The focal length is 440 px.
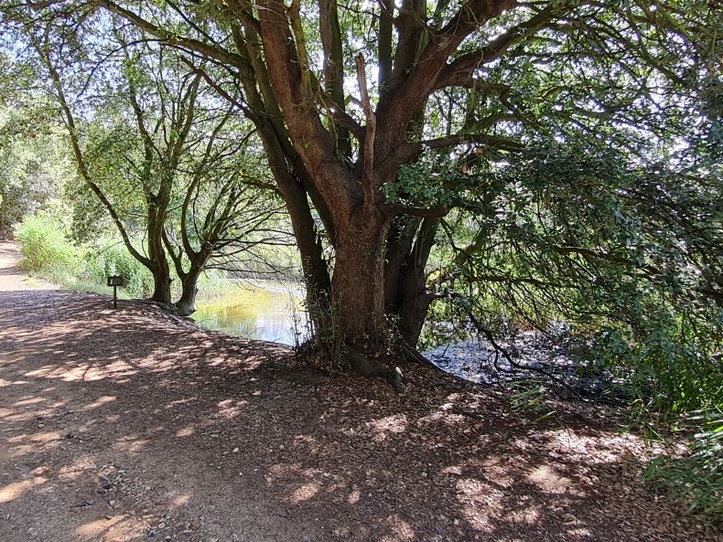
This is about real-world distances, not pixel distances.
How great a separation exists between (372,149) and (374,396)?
2.34 metres

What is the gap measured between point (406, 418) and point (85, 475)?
7.98 feet

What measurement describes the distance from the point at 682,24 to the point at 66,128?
924 centimetres

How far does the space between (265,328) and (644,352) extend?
9176 mm

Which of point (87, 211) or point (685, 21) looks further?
point (87, 211)

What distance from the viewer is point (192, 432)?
355cm

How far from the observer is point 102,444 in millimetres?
3247

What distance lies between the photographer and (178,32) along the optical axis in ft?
20.8

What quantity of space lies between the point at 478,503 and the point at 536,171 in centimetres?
226

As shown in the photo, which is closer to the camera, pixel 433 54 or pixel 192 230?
pixel 433 54

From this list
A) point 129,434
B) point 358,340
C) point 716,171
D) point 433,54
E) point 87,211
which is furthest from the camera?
point 87,211

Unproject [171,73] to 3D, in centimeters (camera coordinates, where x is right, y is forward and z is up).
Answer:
(-345, 783, 360)

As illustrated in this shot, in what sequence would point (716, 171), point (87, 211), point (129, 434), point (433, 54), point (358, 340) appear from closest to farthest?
1. point (716, 171)
2. point (129, 434)
3. point (433, 54)
4. point (358, 340)
5. point (87, 211)

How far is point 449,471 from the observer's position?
3175 millimetres

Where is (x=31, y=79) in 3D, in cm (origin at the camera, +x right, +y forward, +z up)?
(-535, 696, 310)

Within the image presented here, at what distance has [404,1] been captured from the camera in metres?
4.59

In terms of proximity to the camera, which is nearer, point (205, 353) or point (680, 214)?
point (680, 214)

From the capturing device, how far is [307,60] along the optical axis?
3901mm

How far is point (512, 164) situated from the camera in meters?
3.45

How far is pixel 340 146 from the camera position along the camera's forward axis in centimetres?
519

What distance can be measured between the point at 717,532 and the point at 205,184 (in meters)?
8.35

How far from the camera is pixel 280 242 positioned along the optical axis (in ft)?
29.0

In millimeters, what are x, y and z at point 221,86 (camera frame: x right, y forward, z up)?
(-2270, 7018, 3008)
